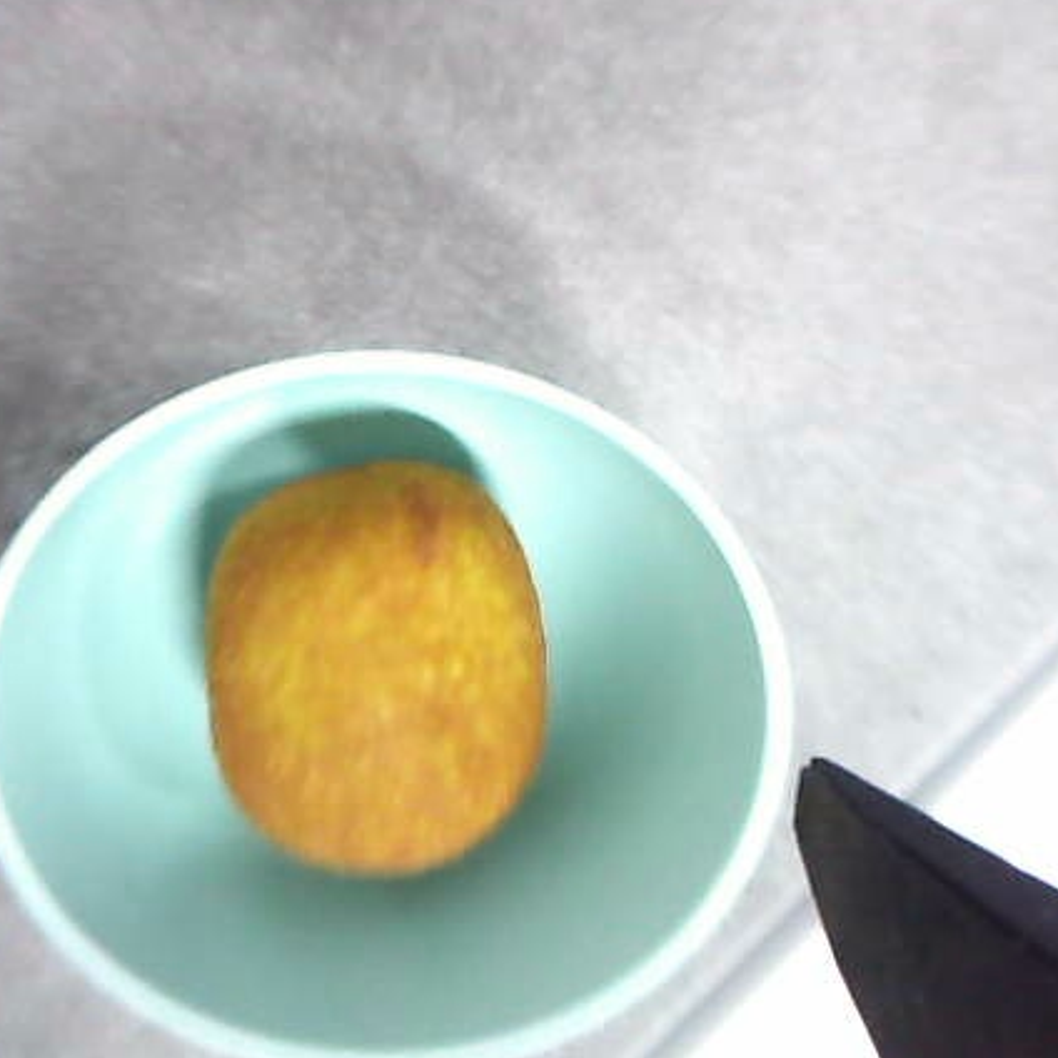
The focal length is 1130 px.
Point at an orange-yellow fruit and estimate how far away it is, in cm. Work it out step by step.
Position in the image: (378, 664)
Edge pixels: (358, 468), (395, 873)
Apparent size = √((395 - 358)² + (873 - 468)²) = 407 px
Actual size ≈ 6.8 cm
Depth = focal length · actual size / apparent size = 1130 · 6.8 / 407 = 18.9 cm
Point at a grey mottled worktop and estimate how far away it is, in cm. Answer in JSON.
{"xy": [689, 225], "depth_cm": 19.8}
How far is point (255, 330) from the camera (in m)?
0.20
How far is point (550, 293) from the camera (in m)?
0.20
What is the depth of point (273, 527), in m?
0.18
